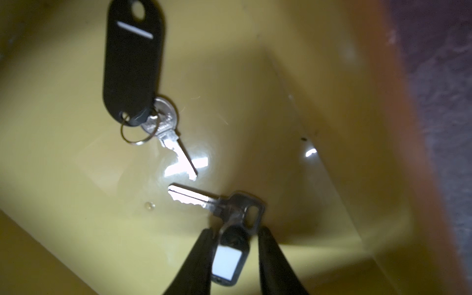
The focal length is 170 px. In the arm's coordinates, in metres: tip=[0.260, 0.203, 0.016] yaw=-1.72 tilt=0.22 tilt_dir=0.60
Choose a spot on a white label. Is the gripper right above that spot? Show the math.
White label: at (225, 261)
Spot straight below the gripper: (234, 238)
Gap right in the picture ≈ -0.005 m
Gap up in the picture ≈ -0.014 m
Picture right, in the arm's axes = (cos(yaw), sin(yaw)) = (cos(-1.72), sin(-1.72)) = (-0.149, -0.989)
Picture up, in the arm's axes = (-sin(yaw), cos(yaw)) = (0.989, -0.149)
Move = gap right * picture right + gap up * picture up = -0.005 * (-0.149, -0.989) + (-0.014) * (0.989, -0.149) = (-0.013, 0.007) m
Goal = tip + move = (0.260, 0.203) + (-0.013, 0.007) = (0.247, 0.210) m
Length of the move = sqrt((-0.013)^2 + 0.007^2) = 0.015 m
Lined up (within 0.02 m)? 0.015 < 0.02, so yes
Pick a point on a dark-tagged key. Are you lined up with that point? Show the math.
Dark-tagged key: at (135, 37)
Spot straight below the gripper: (234, 238)
Gap right in the picture ≈ -0.039 m
Gap up in the picture ≈ 0.094 m
Picture right, in the arm's axes = (cos(yaw), sin(yaw)) = (cos(-1.72), sin(-1.72)) = (-0.149, -0.989)
Picture up, in the arm's axes = (-sin(yaw), cos(yaw)) = (0.989, -0.149)
Move = gap right * picture right + gap up * picture up = -0.039 * (-0.149, -0.989) + 0.094 * (0.989, -0.149) = (0.099, 0.025) m
Goal = tip + move = (0.260, 0.203) + (0.099, 0.025) = (0.359, 0.228) m
Length of the move = sqrt(0.099^2 + 0.025^2) = 0.102 m
Lined up (within 0.02 m)? 0.102 >= 0.02, so no
